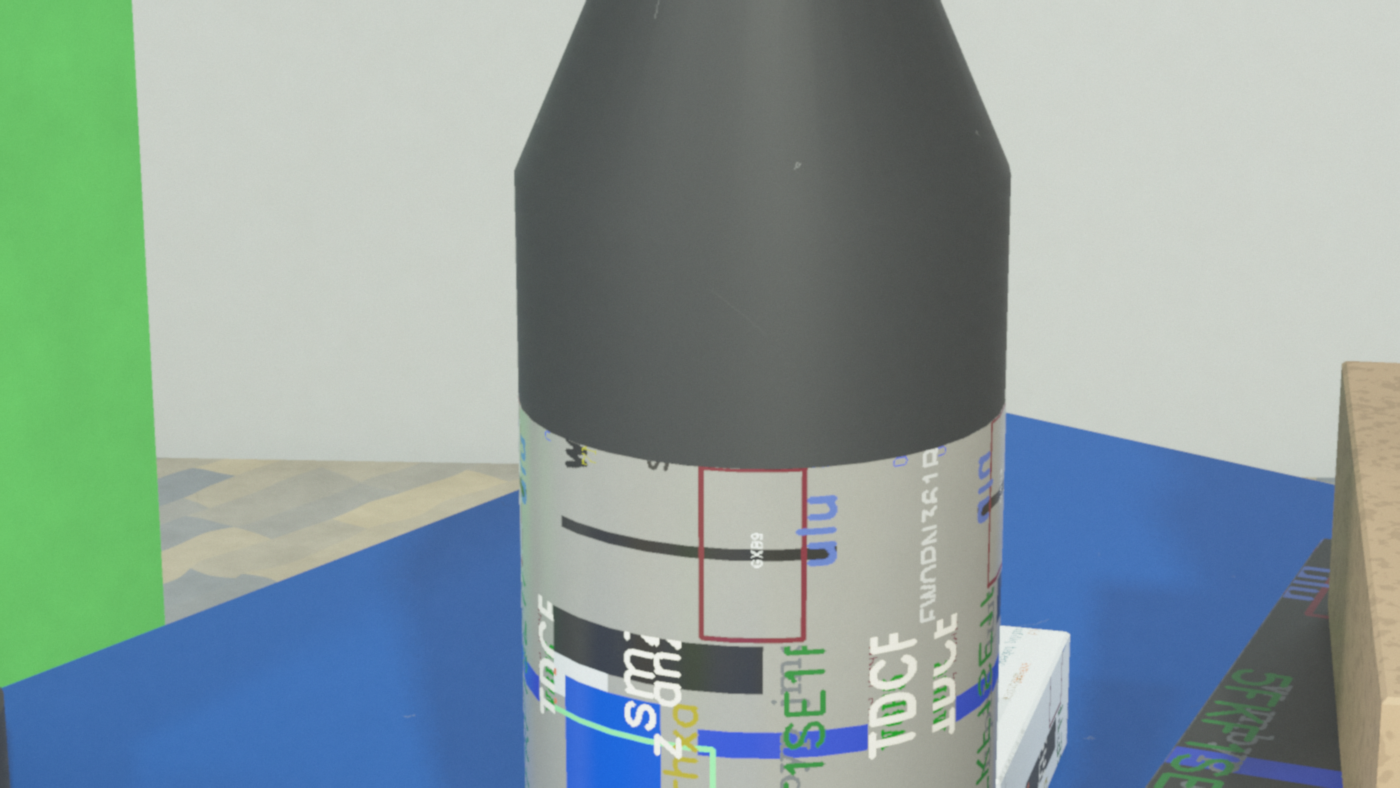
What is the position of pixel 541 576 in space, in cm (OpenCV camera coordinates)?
(-2.4, 2.8, 51.0)

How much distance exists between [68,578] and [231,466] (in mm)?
1942

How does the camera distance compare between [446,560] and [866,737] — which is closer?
[866,737]

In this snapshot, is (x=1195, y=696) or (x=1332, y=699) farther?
(x=1195, y=696)

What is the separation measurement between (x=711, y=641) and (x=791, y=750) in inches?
0.82

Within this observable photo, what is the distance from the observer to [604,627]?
0.499 metres

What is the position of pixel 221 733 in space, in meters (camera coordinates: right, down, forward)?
(-0.111, 0.079, 0.772)

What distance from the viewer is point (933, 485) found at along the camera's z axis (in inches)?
19.42

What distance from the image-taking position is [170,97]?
310.9cm

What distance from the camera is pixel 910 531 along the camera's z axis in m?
0.493

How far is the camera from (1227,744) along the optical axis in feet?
1.870

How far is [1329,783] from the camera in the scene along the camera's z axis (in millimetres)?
554

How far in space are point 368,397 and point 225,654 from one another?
2.373 meters

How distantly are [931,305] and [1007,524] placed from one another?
0.432 meters

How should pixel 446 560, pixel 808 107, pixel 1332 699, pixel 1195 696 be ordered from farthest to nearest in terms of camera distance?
pixel 446 560 → pixel 1195 696 → pixel 1332 699 → pixel 808 107

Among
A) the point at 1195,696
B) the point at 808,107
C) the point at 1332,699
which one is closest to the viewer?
the point at 808,107

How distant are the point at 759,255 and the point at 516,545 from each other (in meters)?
0.431

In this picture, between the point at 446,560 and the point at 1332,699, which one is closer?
the point at 1332,699

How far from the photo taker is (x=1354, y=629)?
1.759ft

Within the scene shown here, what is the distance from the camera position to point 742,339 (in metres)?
0.477

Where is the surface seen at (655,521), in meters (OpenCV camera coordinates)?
(-0.007, 0.019, 0.489)

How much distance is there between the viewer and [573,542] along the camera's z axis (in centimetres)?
50.0

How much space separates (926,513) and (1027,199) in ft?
8.580
